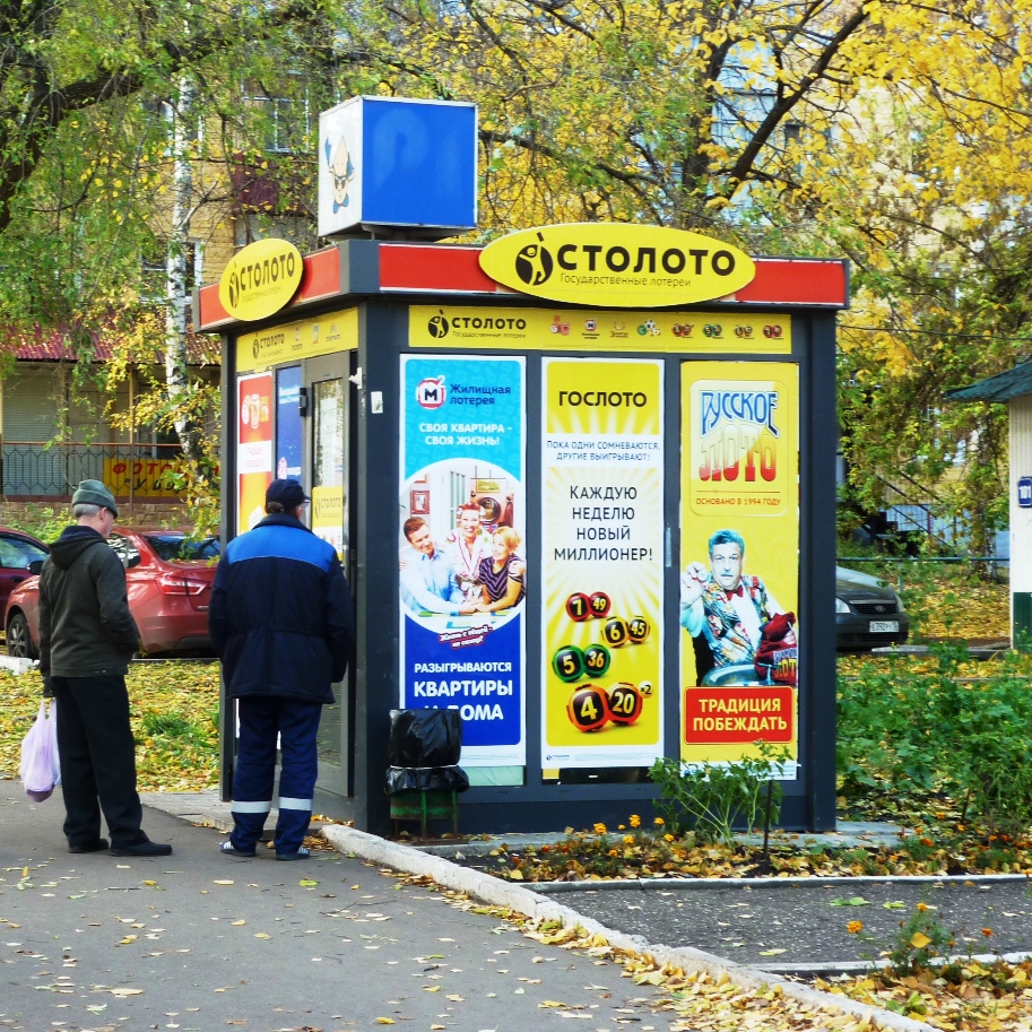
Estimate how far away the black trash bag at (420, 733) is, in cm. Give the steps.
Endpoints: (389, 737), (461, 737)
Physical size ≈ 34.3 cm
Size in the image = 461 - 389 = 72 px
Focal length ≈ 2000 px
Depth = focal length · physical size / size in the image = 2000 · 34.3 / 72 = 952.8 cm
